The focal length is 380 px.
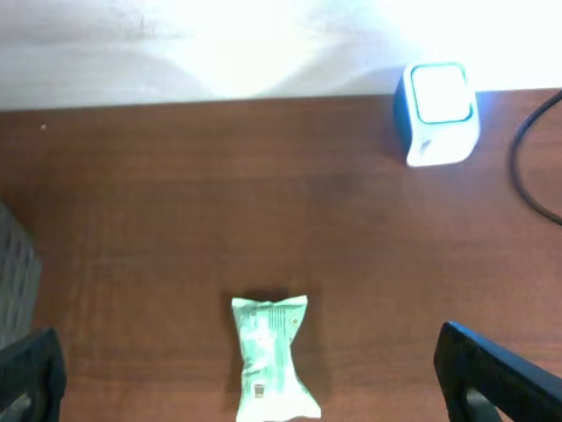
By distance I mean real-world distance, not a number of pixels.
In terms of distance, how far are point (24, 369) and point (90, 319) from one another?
419 mm

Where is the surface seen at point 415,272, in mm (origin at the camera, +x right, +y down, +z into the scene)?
(165, 76, 483)

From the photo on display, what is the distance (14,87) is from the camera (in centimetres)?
57.7

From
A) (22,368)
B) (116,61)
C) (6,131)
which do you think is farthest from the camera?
(6,131)

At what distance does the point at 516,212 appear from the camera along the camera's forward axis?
1.728ft

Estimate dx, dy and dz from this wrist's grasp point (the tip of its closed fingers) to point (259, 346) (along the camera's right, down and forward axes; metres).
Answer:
(-0.016, 0.110, 0.310)

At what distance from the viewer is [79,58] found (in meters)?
0.54

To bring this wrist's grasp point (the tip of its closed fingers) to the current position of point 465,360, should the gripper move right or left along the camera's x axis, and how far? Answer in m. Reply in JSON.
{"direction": "right", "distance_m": 0.047}

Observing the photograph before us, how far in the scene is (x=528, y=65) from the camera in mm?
591

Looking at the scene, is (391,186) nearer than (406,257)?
No

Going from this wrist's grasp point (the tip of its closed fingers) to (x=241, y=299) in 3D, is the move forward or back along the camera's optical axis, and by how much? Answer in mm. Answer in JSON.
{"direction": "forward", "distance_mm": 343}

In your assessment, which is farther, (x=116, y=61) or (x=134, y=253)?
(x=116, y=61)

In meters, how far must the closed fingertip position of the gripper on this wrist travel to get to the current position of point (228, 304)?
0.38

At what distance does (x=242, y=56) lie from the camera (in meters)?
0.55

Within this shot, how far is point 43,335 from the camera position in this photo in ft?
0.28

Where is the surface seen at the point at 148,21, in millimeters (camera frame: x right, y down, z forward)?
(-178, -253, 494)

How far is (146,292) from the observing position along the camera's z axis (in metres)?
0.46

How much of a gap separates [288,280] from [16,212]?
0.40 metres

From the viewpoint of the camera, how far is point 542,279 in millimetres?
482

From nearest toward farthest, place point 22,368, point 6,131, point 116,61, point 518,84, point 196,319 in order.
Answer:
point 22,368 < point 196,319 < point 116,61 < point 6,131 < point 518,84

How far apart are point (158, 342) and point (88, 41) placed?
422 millimetres

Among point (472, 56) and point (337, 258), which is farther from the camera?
point (472, 56)

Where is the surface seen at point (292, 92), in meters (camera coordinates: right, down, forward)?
(0.016, -0.191, 0.616)

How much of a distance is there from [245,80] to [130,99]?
0.20 meters

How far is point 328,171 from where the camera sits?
554 mm

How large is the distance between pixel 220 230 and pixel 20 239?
0.24 meters

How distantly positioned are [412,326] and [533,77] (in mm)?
443
